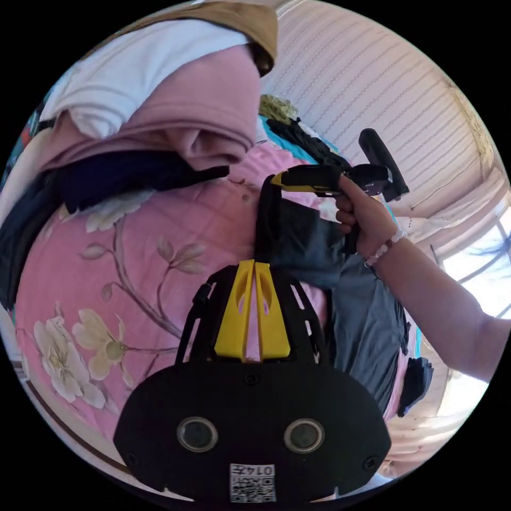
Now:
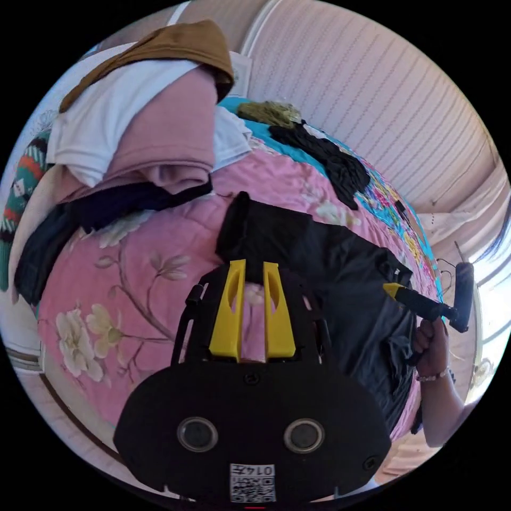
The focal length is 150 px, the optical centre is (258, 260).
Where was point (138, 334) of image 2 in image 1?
[150, 346]
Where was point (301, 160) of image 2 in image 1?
[299, 156]
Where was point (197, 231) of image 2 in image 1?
[210, 218]
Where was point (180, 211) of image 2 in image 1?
[189, 194]
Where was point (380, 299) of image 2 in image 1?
[371, 292]
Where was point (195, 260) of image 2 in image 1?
[213, 250]
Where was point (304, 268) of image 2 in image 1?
[315, 261]
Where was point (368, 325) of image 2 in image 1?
[364, 315]
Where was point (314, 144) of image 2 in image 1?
[310, 142]
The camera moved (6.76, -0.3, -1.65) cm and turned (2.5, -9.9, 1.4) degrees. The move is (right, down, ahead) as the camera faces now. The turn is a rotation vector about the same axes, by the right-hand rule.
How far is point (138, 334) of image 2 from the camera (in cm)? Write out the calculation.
Same point in image 1: (150, 346)
Lens distortion: too large to triangulate
Depth ≈ 14.1 cm
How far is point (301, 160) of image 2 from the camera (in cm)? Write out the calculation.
Same point in image 1: (299, 156)
Lens distortion: too large to triangulate
Depth ≈ 48.1 cm
